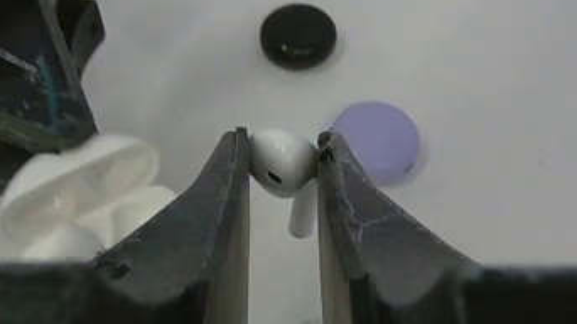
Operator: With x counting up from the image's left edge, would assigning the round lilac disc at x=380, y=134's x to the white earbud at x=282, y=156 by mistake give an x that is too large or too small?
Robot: Too large
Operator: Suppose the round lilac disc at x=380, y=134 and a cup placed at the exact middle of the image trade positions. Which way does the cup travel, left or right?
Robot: Right
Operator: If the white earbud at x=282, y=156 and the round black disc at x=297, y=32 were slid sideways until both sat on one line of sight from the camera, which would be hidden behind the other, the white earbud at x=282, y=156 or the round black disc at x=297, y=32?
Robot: The round black disc
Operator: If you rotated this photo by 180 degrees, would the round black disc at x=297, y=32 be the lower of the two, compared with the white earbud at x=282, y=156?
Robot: Yes
